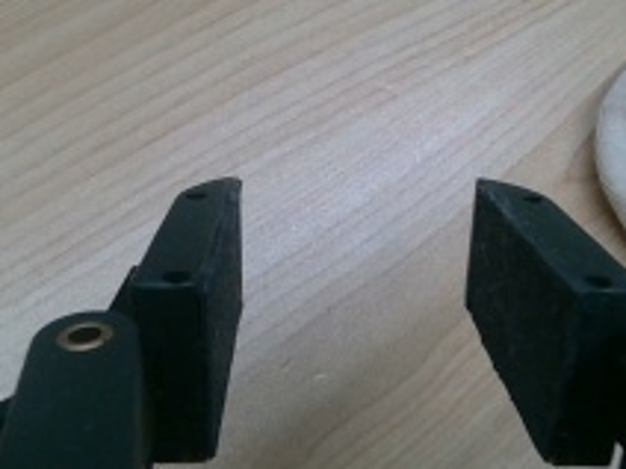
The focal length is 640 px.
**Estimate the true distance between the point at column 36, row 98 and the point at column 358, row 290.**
About 4.1 inches

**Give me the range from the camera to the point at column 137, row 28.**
About 7.4 inches

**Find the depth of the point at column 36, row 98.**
About 6.9 inches

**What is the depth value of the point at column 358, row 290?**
About 6.0 inches

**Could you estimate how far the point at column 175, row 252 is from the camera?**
About 3.2 inches

